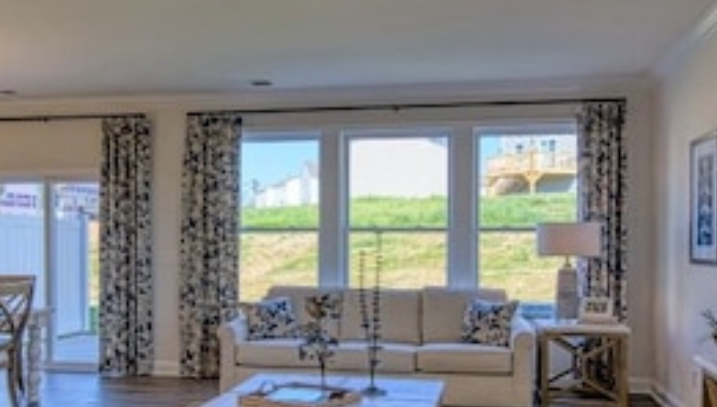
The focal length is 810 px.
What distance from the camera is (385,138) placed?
282 inches

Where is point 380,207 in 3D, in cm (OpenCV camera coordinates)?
(19, 5, 713)

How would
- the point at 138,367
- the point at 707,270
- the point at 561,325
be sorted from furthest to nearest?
1. the point at 138,367
2. the point at 561,325
3. the point at 707,270

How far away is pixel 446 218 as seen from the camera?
23.1ft

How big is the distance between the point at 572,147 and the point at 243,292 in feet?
10.3

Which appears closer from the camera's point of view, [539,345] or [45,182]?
[539,345]

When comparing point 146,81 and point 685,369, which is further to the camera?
point 146,81

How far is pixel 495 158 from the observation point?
7.01 m

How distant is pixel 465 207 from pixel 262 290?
6.45 feet

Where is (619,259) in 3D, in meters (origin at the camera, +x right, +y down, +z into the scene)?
(2.09, 0.47, 6.60)

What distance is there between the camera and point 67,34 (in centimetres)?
511

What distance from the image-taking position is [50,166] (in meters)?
7.57

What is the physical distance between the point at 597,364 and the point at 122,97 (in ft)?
15.5

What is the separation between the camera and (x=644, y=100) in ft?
22.1

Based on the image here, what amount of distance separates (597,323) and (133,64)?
155 inches

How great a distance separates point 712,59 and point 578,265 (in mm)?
2253

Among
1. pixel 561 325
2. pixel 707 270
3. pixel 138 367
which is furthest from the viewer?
pixel 138 367

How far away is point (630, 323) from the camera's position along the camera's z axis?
6.72 metres

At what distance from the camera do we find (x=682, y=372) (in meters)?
5.69

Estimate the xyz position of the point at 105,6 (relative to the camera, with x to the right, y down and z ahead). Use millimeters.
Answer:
(-1398, -1074, 4512)

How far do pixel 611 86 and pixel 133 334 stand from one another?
4644 millimetres

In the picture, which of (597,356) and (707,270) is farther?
(597,356)

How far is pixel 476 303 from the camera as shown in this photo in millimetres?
6213
